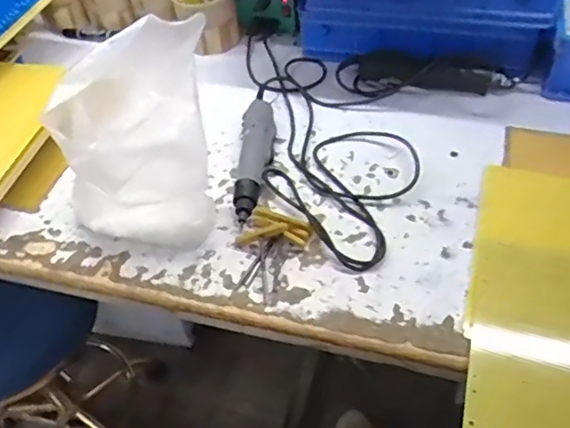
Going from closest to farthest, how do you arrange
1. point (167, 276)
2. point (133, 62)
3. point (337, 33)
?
point (133, 62), point (167, 276), point (337, 33)

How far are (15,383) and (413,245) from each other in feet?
2.104

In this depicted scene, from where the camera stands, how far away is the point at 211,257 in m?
0.649

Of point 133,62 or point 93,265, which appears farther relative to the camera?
point 93,265

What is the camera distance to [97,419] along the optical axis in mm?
1195

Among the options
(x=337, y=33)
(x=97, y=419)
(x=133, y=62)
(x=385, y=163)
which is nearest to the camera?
(x=133, y=62)

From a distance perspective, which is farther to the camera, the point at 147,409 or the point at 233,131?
the point at 147,409

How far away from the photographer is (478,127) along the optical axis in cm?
77.4

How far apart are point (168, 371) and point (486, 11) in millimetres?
1039

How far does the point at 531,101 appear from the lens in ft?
2.542

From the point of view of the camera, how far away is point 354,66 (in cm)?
82.5

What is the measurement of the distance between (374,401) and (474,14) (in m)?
0.861

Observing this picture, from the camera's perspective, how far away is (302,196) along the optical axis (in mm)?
710

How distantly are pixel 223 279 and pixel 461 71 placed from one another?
0.455 metres

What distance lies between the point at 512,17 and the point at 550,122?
15.9 centimetres

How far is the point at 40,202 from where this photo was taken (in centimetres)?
72.3

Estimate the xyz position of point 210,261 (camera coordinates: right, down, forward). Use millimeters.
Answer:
(-85, 54, 647)

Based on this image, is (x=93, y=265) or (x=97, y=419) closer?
(x=93, y=265)

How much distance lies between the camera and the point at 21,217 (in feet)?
2.344

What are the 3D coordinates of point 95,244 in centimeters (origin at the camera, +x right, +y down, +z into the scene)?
(-22.8, 3.7, 67.9)

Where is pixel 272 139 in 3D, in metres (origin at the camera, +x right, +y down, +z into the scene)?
(-0.017, -0.100, 0.760)

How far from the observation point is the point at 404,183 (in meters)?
0.701

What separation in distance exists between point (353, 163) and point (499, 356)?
0.967ft
